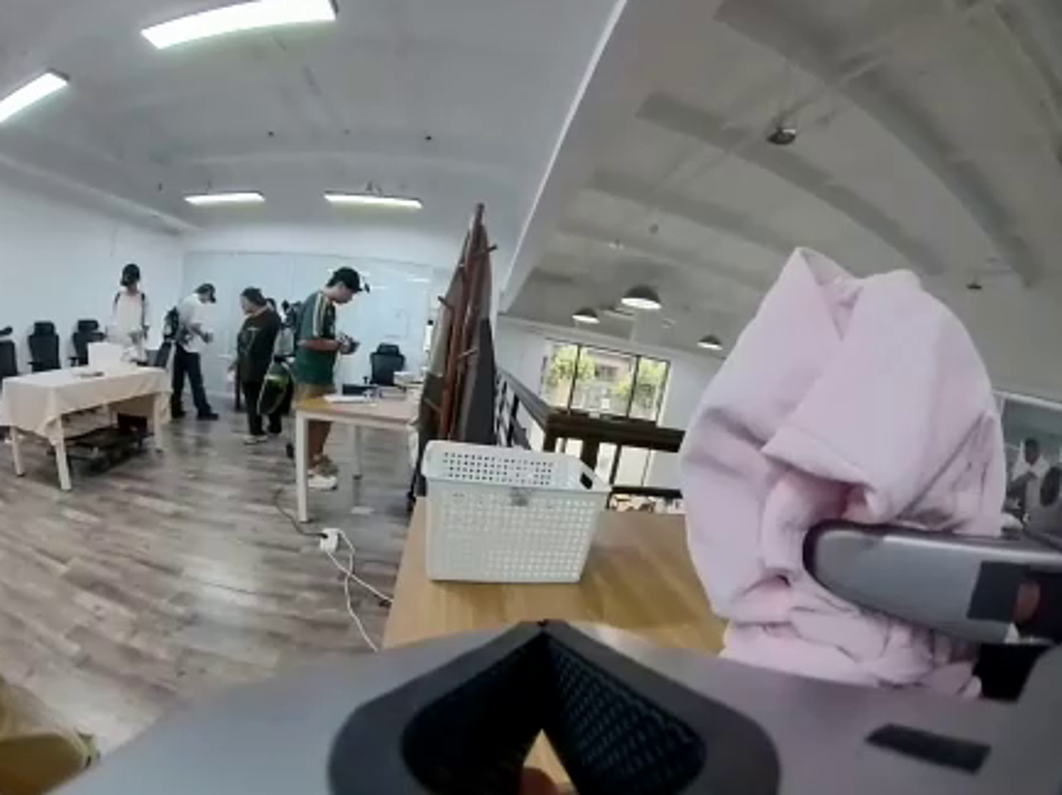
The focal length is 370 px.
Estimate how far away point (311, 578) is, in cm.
157.1
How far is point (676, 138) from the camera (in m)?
2.911
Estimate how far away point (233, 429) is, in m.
3.434
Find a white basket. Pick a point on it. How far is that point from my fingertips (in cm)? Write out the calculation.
Where the fingertips would meet: pixel (564, 617), depth ≈ 11.0 cm
White basket: pixel (510, 514), depth ≈ 63.1 cm
Ahead = object depth - fingertip depth = 63.1 - 11.0 = 52.1 cm
Right of the fingertips ≈ -5.9 cm
Down from the fingertips ≈ 6.4 cm
Total distance = √(ahead² + right² + down²) = √(52.1² + (-5.9)² + 6.4²) = 52.8 cm
